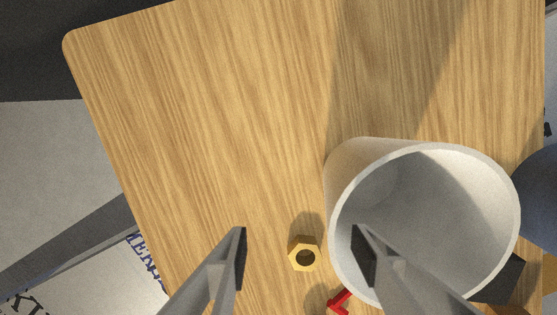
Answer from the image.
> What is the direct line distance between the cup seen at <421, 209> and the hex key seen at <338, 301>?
11.7 cm.
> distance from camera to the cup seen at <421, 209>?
17.3 cm.
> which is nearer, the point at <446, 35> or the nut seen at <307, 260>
The point at <446, 35>.
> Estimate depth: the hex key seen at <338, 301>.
22.8 cm.
